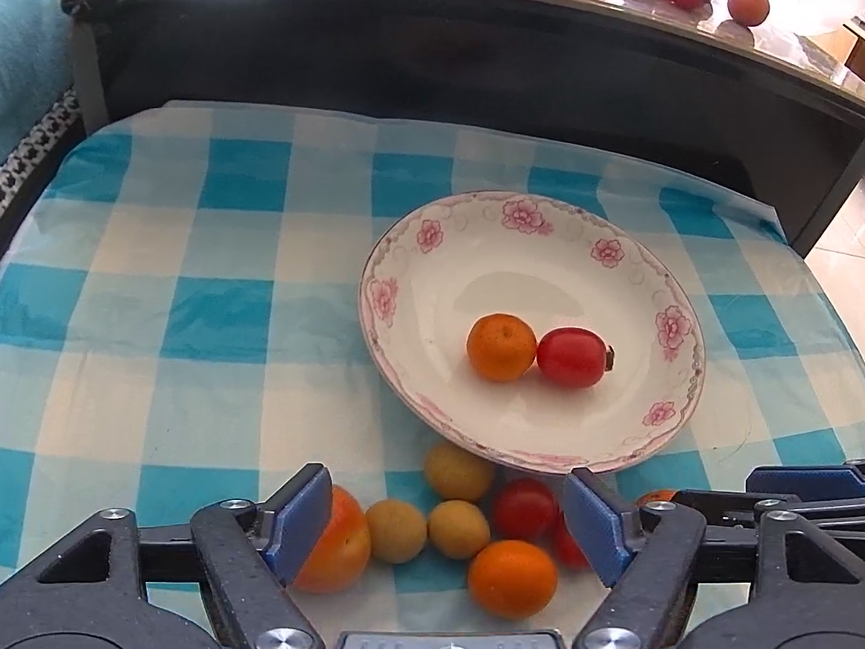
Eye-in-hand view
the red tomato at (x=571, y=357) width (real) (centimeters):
4
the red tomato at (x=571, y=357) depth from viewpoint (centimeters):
27
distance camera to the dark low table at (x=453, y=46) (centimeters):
31
